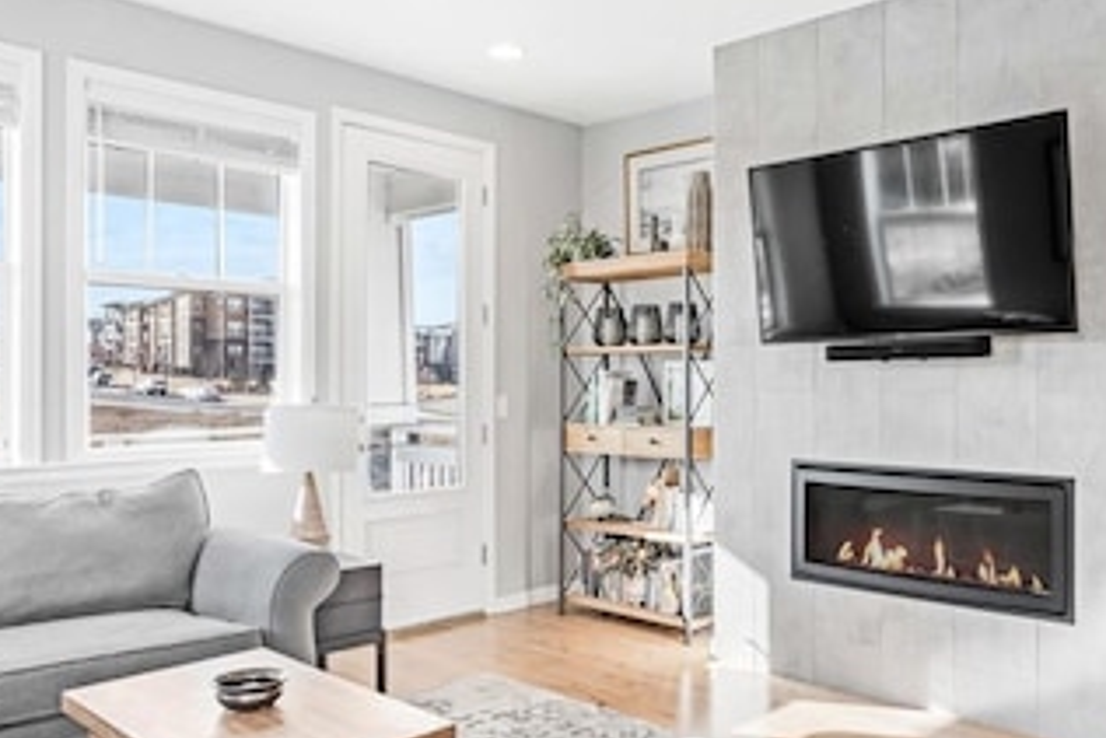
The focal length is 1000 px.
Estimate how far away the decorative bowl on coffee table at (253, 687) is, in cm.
229.3
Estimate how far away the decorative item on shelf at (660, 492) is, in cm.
492.2
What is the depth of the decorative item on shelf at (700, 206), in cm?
470.7
